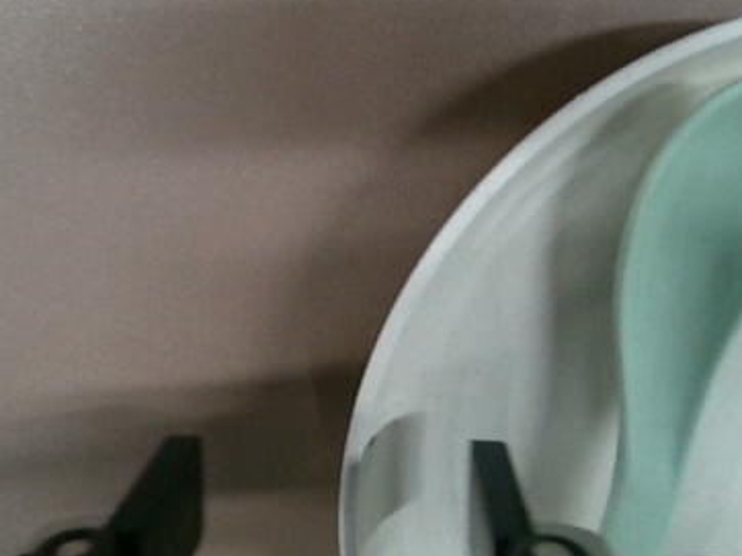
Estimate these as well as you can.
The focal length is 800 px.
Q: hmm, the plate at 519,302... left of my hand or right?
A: right
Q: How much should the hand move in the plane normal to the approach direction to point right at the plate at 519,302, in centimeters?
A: right 4.0, then up 4.1
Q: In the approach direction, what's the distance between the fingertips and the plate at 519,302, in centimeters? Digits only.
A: 1.2
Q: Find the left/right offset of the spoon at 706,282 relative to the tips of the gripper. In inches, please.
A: right 3.0
